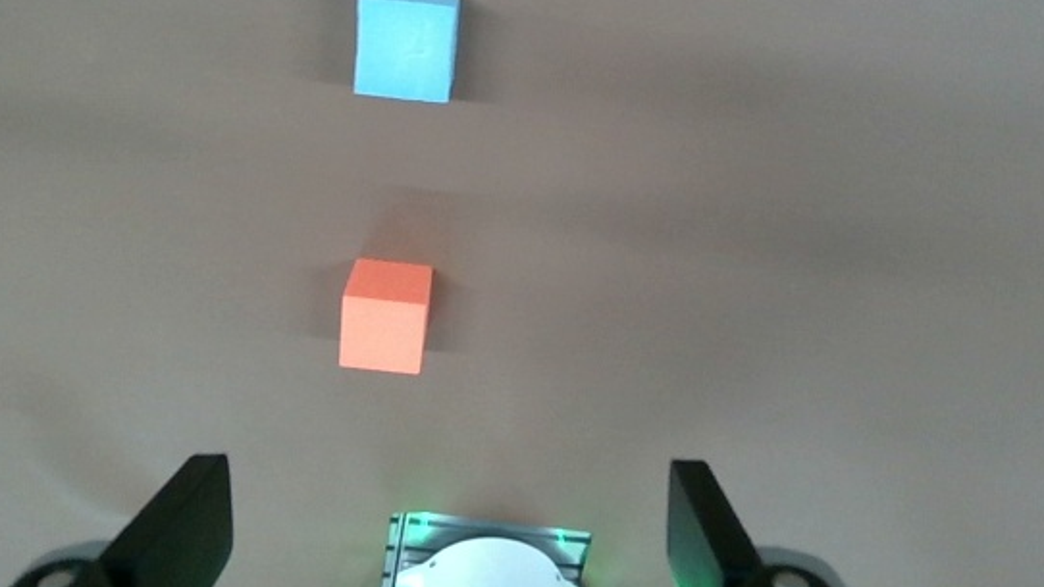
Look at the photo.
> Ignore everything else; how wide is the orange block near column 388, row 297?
6.1 centimeters.
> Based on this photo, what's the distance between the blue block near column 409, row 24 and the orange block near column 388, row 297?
20.2 centimeters.
